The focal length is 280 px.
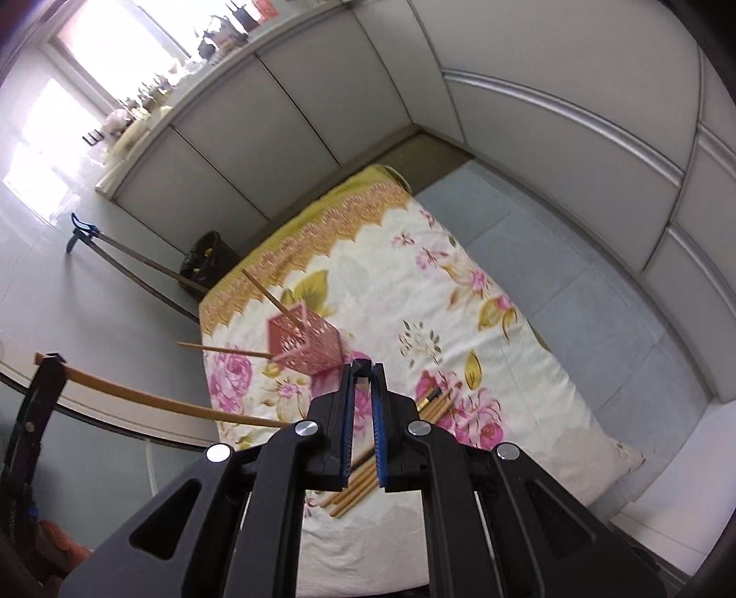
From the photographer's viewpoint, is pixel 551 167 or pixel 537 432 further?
pixel 551 167

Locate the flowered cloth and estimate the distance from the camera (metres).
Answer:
(414, 295), 0.445 metres

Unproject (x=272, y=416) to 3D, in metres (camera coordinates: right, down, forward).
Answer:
(-0.162, 0.201, 0.461)

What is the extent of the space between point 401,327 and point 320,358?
13.1cm

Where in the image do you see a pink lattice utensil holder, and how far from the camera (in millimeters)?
(306, 343), 372 millimeters

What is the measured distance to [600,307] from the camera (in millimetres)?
537

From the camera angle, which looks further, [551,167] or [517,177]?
[517,177]

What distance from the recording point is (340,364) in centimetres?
44.9

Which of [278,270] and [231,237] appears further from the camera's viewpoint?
[231,237]

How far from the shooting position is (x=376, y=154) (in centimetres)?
119.3

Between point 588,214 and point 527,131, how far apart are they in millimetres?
261

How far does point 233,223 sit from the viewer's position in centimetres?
114.1

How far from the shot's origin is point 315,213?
0.653m

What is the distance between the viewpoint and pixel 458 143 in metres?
0.950

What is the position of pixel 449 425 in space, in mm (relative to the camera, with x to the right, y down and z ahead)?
(112, 156, 332)

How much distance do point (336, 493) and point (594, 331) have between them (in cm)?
67.0

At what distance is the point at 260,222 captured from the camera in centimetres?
120.5

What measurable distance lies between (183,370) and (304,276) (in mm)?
569

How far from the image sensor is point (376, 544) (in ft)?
0.937
